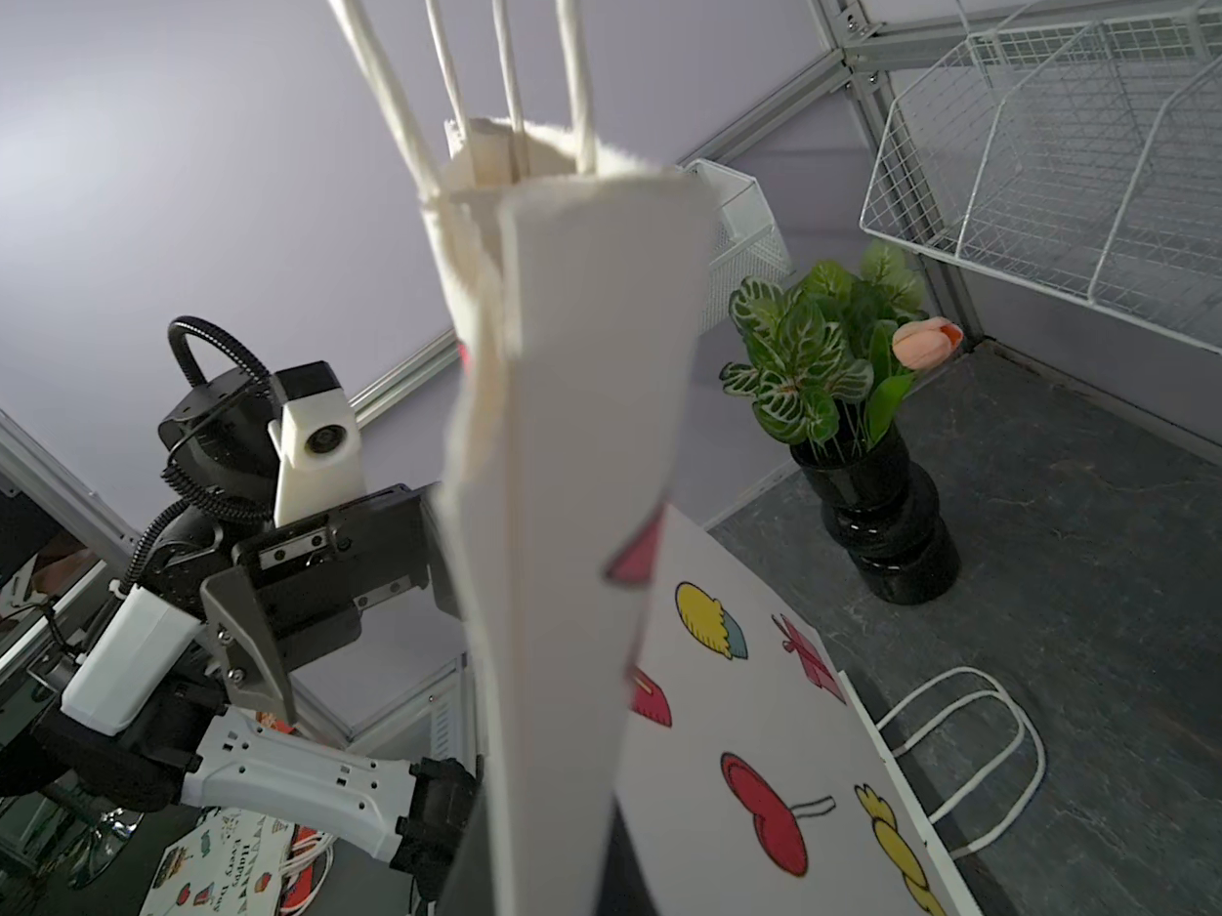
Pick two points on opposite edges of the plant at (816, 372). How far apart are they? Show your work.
Actual size ≈ 15.0 cm
Opposite edges: (807, 442), (833, 261)
Size in pixels = √((833 − 807)² + (442 − 261)²) = 183 px
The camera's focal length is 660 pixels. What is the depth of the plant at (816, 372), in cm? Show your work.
Depth = focal length × actual size ÷ size in pixels = 660 × 15.0 ÷ 183 = 54.1 cm
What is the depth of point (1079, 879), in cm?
42.8
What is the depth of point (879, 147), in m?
0.757
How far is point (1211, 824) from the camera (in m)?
0.412
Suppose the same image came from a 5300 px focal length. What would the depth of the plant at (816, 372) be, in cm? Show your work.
Depth = focal length × actual size ÷ size in pixels = 5300 × 15.0 ÷ 183 = 434.4 cm
